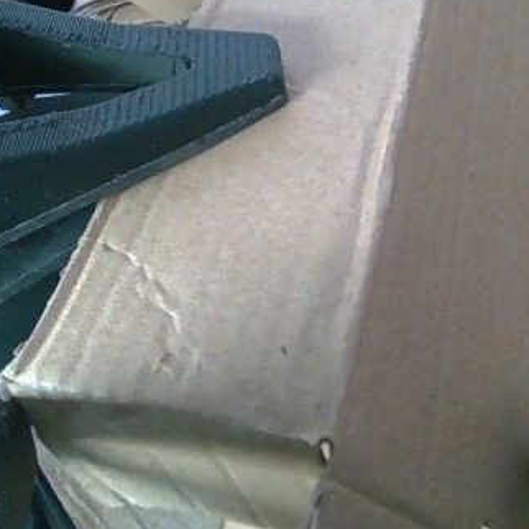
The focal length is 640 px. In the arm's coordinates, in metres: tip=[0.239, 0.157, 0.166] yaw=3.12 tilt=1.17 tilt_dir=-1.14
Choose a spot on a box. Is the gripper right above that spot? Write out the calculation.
Box: pixel (316, 334)
Spot straight below the gripper: (288, 433)
Error right in the image ≈ 0.019 m
Error up in the image ≈ 0.006 m
Image right, in the arm's axes = (cos(yaw), sin(yaw)) = (cos(3.12), sin(3.12)) = (-1.000, 0.022)
Image up, in the arm's axes = (-sin(yaw), cos(yaw)) = (-0.022, -1.000)
Move = error right × image right + error up × image up = 0.019 × (-1.000, 0.022) + 0.006 × (-0.022, -1.000) = (-0.019, -0.006) m
New position = tip + move = (0.239, 0.157) + (-0.019, -0.006) = (0.220, 0.151) m
Length of the move = √((-0.019)² + (-0.006)²) = 0.01992 m
Lined up (within 0.02 m)? 0.01992 < 0.02, so yes
